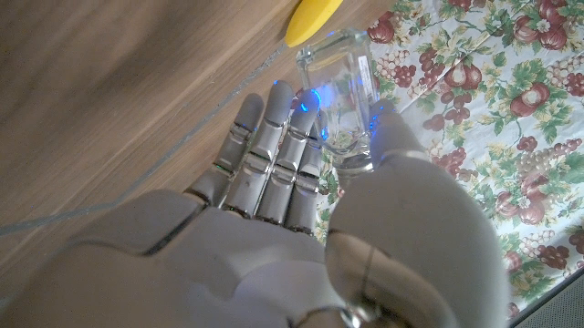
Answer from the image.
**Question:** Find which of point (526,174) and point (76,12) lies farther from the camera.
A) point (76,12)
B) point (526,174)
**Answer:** B) point (526,174)

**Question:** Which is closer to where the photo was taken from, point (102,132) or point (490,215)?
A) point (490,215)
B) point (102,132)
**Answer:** B) point (102,132)

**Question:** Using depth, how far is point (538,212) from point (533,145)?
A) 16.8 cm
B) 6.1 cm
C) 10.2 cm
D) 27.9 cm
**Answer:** A) 16.8 cm

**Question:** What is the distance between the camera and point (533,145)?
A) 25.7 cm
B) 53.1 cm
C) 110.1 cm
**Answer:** B) 53.1 cm

